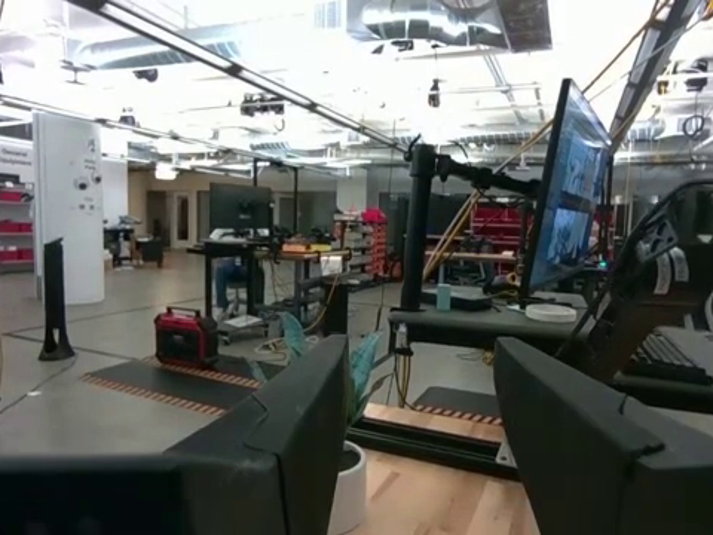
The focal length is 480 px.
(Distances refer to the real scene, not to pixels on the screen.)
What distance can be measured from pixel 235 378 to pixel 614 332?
3.254 metres

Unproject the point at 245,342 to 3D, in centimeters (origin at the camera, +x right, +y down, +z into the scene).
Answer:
(-97.8, 66.8, 432.9)

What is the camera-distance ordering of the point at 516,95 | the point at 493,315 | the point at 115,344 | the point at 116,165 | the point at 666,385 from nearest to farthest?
the point at 666,385 < the point at 493,315 < the point at 115,344 < the point at 516,95 < the point at 116,165

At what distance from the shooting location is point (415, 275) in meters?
1.108

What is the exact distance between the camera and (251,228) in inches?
176.09

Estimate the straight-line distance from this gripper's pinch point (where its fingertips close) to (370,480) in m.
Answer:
0.609

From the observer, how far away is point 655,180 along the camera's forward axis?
16.075 ft

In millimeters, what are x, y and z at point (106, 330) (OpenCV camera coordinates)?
(-2303, 584, 4529)

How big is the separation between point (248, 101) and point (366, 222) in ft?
6.136

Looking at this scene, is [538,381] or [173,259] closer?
[538,381]

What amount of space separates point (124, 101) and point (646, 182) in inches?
225.83

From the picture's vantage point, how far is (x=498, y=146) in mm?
5075

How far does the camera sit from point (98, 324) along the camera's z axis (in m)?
4.764

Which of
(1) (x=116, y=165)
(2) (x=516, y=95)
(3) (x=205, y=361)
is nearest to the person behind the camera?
(3) (x=205, y=361)

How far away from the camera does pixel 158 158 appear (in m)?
5.589

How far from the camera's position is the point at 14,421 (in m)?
2.741

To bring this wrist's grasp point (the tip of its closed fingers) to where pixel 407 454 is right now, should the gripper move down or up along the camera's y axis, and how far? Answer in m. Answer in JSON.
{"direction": "down", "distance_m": 0.263}

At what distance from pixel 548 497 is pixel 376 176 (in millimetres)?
5472

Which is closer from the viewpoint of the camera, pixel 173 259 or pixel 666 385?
pixel 666 385

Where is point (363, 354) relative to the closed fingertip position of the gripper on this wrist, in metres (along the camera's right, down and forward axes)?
(-0.006, 0.090, 0.499)

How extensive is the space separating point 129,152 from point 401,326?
5.375 metres

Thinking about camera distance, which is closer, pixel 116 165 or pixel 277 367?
pixel 277 367

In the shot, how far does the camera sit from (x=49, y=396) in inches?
122.30

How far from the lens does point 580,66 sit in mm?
4552

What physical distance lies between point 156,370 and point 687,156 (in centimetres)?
534.6

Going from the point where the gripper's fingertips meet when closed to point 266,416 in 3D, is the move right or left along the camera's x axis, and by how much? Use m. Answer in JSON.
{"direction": "left", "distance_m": 0.028}

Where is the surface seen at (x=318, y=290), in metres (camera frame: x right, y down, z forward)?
(-0.364, 0.227, 4.750)
